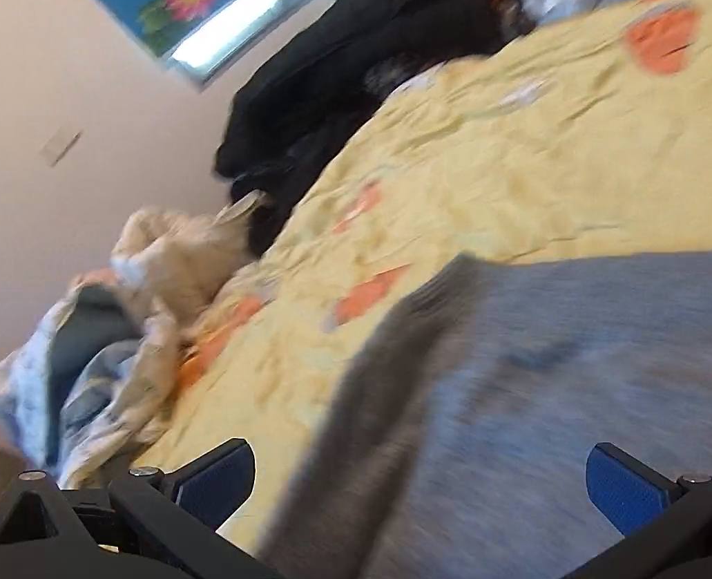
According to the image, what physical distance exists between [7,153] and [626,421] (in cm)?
233.6

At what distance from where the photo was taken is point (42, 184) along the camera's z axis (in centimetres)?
184.7

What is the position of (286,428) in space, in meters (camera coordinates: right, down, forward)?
(-0.058, 0.111, 0.403)

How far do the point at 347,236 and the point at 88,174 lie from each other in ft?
5.91

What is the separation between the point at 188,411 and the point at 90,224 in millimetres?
1694

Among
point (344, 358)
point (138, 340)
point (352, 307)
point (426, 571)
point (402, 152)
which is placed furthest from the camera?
point (138, 340)

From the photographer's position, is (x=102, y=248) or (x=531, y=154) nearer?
(x=531, y=154)

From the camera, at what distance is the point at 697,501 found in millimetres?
70

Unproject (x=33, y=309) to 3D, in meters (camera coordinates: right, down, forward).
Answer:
(-1.393, 0.059, 1.893)

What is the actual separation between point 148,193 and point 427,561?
2124mm

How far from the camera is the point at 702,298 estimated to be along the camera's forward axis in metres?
0.20

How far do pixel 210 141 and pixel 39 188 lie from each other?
78.4cm

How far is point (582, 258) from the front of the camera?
11.12 inches

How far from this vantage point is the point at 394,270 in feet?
1.49

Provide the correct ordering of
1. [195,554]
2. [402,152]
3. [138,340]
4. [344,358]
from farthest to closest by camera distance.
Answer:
[138,340] → [402,152] → [344,358] → [195,554]

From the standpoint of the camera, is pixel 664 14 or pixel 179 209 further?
pixel 179 209

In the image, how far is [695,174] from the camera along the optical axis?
26.8 cm

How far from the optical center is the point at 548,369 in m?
0.25

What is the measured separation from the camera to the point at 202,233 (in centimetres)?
87.0

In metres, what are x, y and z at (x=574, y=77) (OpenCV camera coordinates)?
(0.215, -0.221, 0.459)

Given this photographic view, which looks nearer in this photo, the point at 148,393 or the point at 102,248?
the point at 148,393

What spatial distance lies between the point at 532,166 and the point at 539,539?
32.0 centimetres

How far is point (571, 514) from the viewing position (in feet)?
0.54
